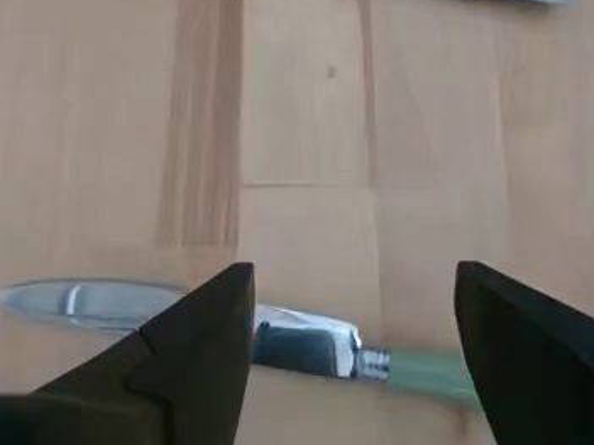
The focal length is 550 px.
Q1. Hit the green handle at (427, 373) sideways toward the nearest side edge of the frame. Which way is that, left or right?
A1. right

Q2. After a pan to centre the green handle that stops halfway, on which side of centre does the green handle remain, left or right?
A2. right

